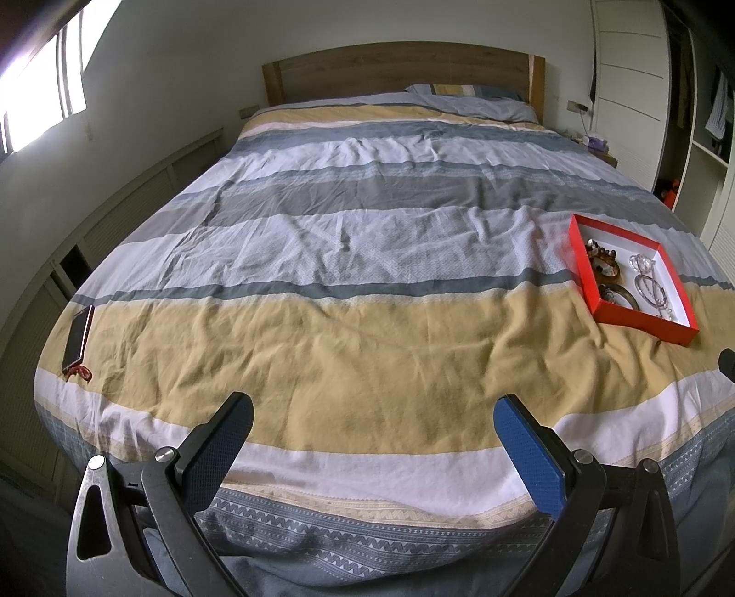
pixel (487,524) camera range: 5.0in
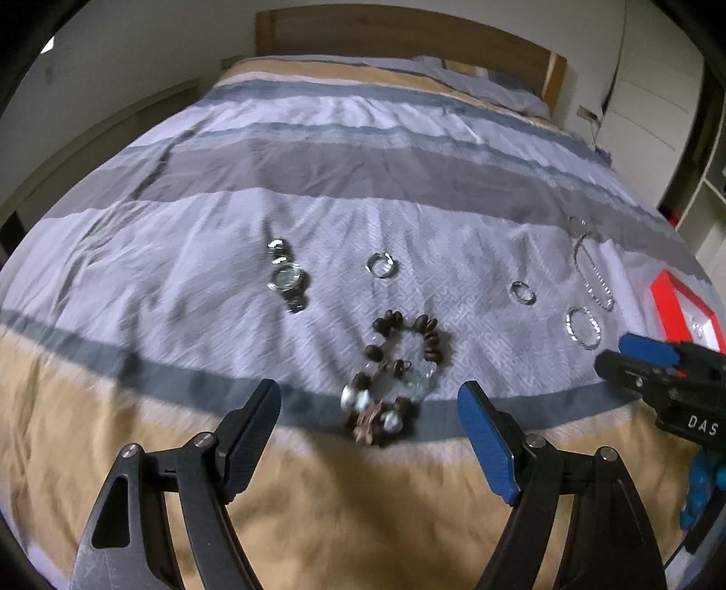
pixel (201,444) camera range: 2.6in
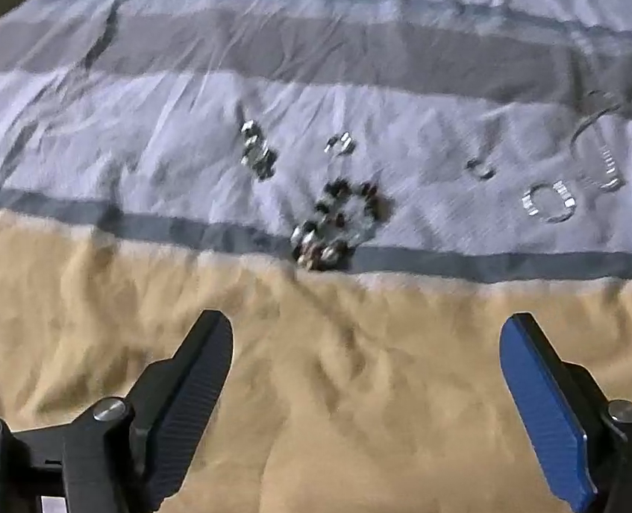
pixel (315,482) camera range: 8.1in
